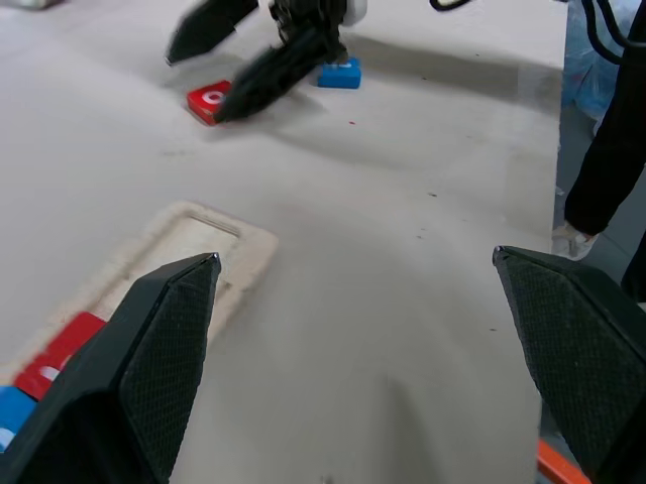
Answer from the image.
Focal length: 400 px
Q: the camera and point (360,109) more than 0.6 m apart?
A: no
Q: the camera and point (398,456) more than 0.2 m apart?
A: no
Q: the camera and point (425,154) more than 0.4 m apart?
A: no
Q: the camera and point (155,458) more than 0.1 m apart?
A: no
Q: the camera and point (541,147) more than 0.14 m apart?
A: yes
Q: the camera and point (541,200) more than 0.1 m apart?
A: yes
